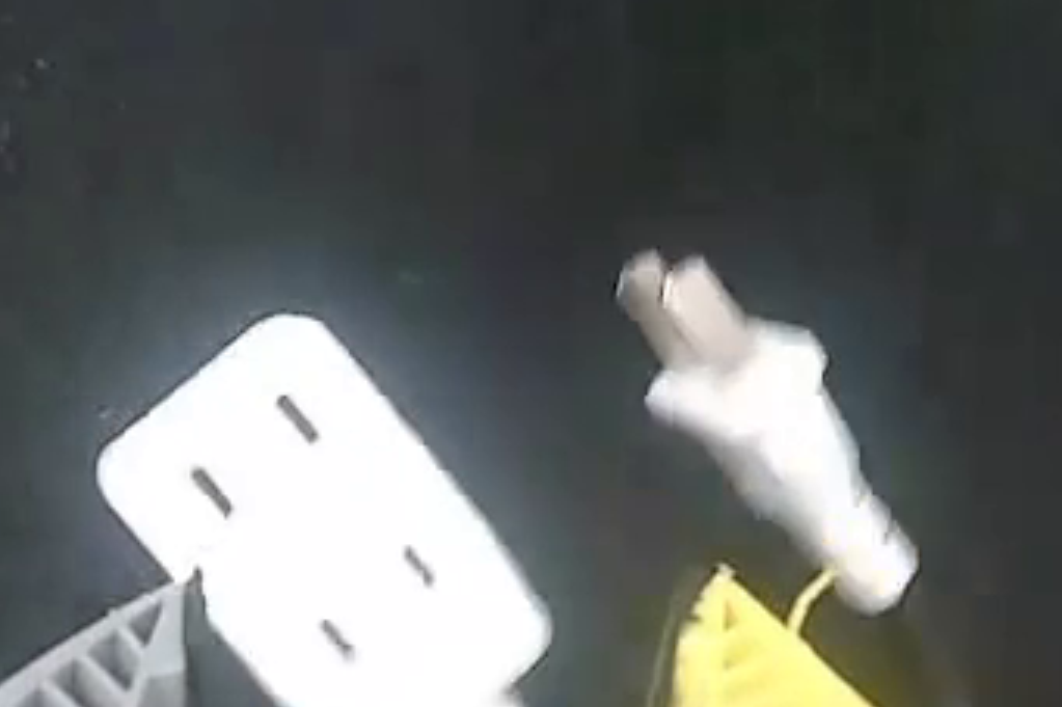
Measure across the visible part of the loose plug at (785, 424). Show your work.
Real span: about 5.6 cm
Edge pixels: (624, 271), (915, 548)
Apparent span = sqrt((915 - 624)^2 + (548 - 271)^2) = 402 px
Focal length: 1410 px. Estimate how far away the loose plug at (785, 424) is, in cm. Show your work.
Depth = focal length * real span / apparent span = 1410 * 5.6 / 402 = 19.6 cm
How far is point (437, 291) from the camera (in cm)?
18.5
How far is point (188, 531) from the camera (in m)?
0.18
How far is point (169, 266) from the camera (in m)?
0.18
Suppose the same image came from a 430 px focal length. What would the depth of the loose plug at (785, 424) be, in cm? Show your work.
Depth = focal length * real span / apparent span = 430 * 5.6 / 402 = 6.0 cm
